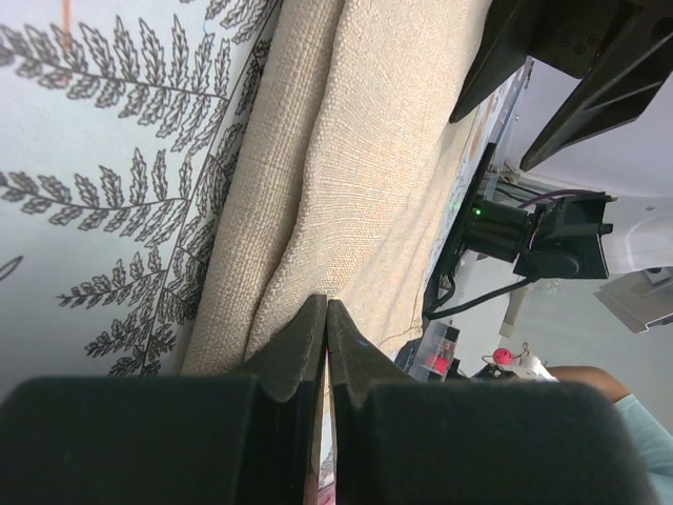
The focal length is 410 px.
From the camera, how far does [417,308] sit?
1.085 feet

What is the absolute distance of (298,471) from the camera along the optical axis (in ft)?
0.20

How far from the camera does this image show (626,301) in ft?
2.85

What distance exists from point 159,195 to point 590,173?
820 mm

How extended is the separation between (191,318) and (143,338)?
14mm

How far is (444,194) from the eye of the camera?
30.5 centimetres

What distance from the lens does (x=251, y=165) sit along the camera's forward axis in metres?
0.09

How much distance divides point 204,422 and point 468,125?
0.32 metres

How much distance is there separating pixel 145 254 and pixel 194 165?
19 millimetres

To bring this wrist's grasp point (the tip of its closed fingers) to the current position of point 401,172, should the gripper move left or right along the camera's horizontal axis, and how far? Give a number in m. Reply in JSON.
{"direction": "right", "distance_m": 0.034}

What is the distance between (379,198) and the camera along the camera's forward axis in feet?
0.55

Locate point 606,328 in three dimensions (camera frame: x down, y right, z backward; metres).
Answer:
(0.470, 1.806, -2.649)

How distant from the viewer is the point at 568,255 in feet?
1.33

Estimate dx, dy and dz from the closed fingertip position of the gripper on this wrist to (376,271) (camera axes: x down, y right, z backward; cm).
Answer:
(-1.0, 2.6, -5.9)

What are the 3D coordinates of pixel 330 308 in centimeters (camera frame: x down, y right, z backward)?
(1.6, 0.1, -12.9)

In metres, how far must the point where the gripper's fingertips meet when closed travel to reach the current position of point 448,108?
0.14

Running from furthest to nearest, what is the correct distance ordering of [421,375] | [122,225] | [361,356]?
[421,375] → [361,356] → [122,225]

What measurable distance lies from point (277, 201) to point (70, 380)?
68 millimetres

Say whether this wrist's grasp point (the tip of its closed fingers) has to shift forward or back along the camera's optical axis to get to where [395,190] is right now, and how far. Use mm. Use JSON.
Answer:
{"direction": "forward", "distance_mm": 38}

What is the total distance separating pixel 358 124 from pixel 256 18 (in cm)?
5.1

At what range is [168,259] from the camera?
0.08 metres

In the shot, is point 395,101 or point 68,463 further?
point 395,101

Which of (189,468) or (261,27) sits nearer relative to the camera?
(189,468)

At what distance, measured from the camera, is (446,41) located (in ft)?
0.60

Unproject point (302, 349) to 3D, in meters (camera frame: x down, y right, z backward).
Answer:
(0.021, -0.006, -0.094)

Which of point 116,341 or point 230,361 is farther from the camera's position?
point 230,361

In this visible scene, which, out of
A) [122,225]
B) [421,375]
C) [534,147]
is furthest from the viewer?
[421,375]
